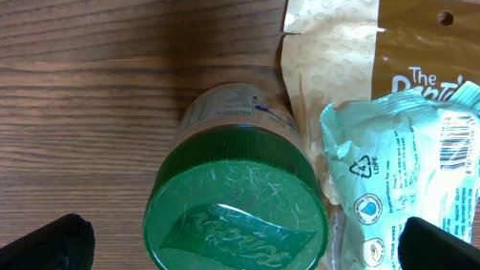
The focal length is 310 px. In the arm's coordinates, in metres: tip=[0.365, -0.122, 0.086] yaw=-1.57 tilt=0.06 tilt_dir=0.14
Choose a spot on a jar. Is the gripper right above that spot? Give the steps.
Jar: pixel (234, 226)
Spot straight below the gripper: (236, 215)
Gap right in the picture ≈ -0.001 m
Gap up in the picture ≈ -0.005 m
Picture right, in the arm's axes = (cos(yaw), sin(yaw)) = (cos(-1.57), sin(-1.57)) = (0.001, -1.000)
Picture up, in the arm's axes = (-sin(yaw), cos(yaw)) = (1.000, 0.001)
Move = gap right × picture right + gap up × picture up = -0.001 × (0.001, -1.000) + (-0.005) × (1.000, 0.001) = (-0.005, 0.001) m
Goal = tip + move = (0.365, -0.122) + (-0.005, 0.001) = (0.360, -0.121) m
Distance to move = √((-0.005)² + 0.001²) = 0.005 m
Lined up (within 0.02 m)? 0.005 < 0.02, so yes
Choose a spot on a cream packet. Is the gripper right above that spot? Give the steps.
Cream packet: pixel (385, 41)
Spot straight below the gripper: (236, 215)
Gap right in the picture ≈ 0.067 m
Gap up in the picture ≈ 0.048 m
Picture right, in the arm's axes = (cos(yaw), sin(yaw)) = (cos(-1.57), sin(-1.57)) = (0.001, -1.000)
Picture up, in the arm's axes = (-sin(yaw), cos(yaw)) = (1.000, 0.001)
Move = gap right × picture right + gap up × picture up = 0.067 × (0.001, -1.000) + 0.048 × (1.000, 0.001) = (0.048, -0.067) m
Goal = tip + move = (0.365, -0.122) + (0.048, -0.067) = (0.413, -0.189) m
Distance to move = √(0.048² + (-0.067)²) = 0.082 m
Lined up (within 0.02 m)? 0.082 ≥ 0.02, so no
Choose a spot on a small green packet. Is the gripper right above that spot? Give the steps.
Small green packet: pixel (406, 141)
Spot straight below the gripper: (236, 215)
Gap right in the picture ≈ 0.069 m
Gap up in the picture ≈ 0.013 m
Picture right, in the arm's axes = (cos(yaw), sin(yaw)) = (cos(-1.57), sin(-1.57)) = (0.001, -1.000)
Picture up, in the arm's axes = (-sin(yaw), cos(yaw)) = (1.000, 0.001)
Move = gap right × picture right + gap up × picture up = 0.069 × (0.001, -1.000) + 0.013 × (1.000, 0.001) = (0.013, -0.069) m
Goal = tip + move = (0.365, -0.122) + (0.013, -0.069) = (0.378, -0.191) m
Distance to move = √(0.013² + (-0.069)²) = 0.070 m
Lined up (within 0.02 m)? 0.070 ≥ 0.02, so no
